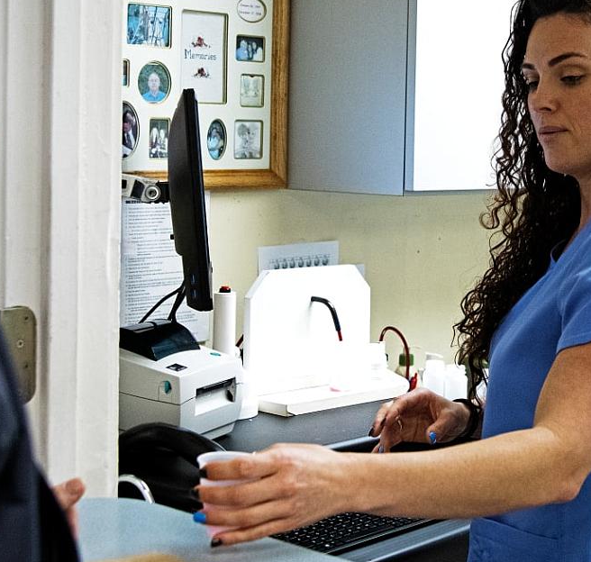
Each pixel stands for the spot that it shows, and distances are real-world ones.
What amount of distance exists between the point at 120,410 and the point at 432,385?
820 mm

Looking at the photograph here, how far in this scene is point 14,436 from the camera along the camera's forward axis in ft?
2.05

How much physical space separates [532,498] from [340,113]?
160 centimetres

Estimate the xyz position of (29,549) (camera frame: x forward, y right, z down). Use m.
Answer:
(0.65, -0.14, 0.14)

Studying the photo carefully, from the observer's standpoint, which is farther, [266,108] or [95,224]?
[266,108]

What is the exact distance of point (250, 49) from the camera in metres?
2.88

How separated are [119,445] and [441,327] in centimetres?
154

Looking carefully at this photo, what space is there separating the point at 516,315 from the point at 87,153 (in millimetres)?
624

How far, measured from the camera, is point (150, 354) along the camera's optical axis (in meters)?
2.34

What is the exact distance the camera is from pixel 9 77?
156cm

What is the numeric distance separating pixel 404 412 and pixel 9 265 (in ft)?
2.31

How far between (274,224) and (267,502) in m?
1.81

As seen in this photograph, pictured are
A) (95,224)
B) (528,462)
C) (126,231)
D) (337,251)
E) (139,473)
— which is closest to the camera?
(528,462)

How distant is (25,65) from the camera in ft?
5.16

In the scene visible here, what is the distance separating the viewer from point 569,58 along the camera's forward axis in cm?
172

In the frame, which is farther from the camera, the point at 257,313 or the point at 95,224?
the point at 257,313

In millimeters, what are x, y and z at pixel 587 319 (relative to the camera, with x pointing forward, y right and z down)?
(1453, 336, 44)

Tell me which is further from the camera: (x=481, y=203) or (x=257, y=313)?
(x=481, y=203)

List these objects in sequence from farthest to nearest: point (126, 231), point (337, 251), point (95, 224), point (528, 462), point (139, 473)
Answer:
point (337, 251), point (126, 231), point (139, 473), point (95, 224), point (528, 462)

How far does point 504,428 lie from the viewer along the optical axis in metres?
1.64

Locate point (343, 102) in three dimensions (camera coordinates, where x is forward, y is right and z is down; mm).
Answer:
(2845, 110, -409)

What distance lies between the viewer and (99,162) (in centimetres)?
165

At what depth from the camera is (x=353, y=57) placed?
2.81 m
